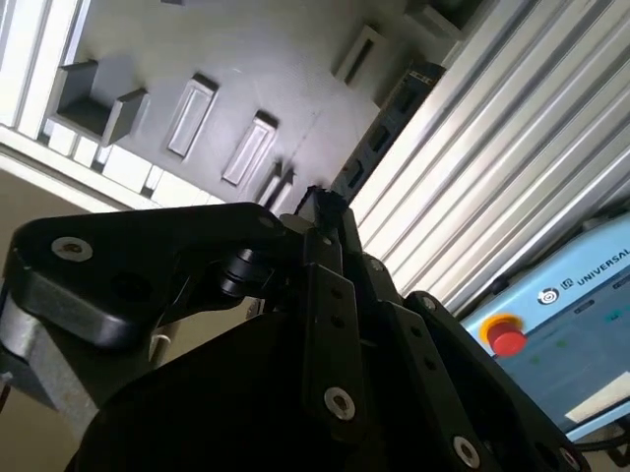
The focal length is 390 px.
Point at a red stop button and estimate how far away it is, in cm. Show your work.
Position in the image: (506, 339)
Edges: (499, 324), (514, 354)
Apparent size = sqrt((514 - 499)^2 + (354 - 324)^2) = 34 px
Physical size: about 3.0 cm
Depth = focal length * physical size / apparent size = 390 * 3.0 / 34 = 34.4 cm
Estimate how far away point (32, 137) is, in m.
0.28
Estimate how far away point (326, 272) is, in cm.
9.7
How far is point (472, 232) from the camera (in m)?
0.33
